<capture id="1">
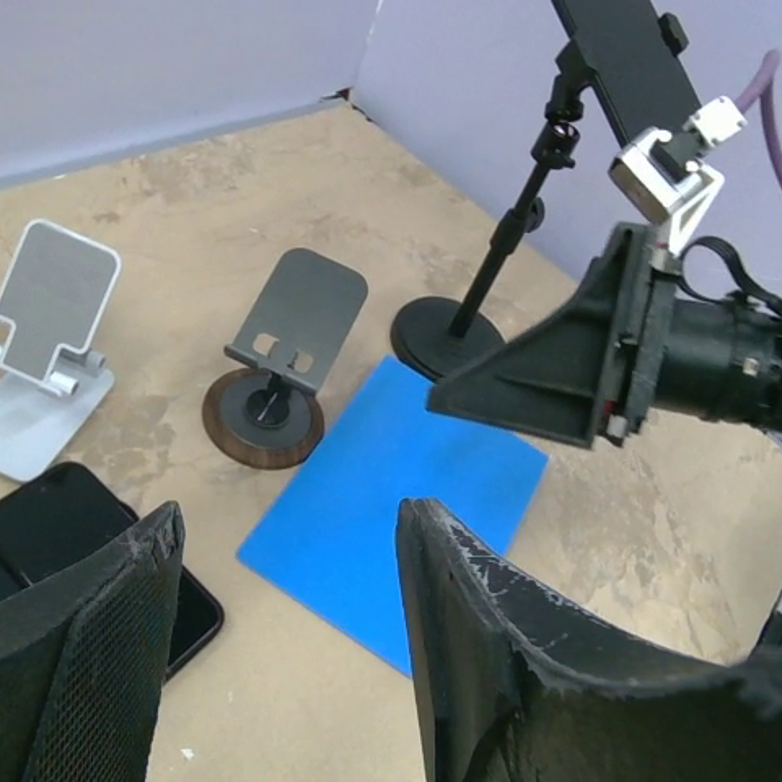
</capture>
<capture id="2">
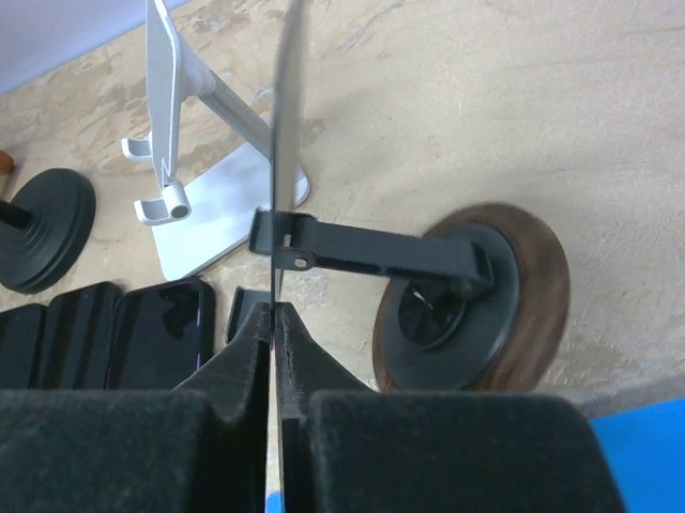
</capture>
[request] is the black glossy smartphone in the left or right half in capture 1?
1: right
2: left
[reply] 2
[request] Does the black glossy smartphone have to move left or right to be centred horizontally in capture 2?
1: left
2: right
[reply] 2
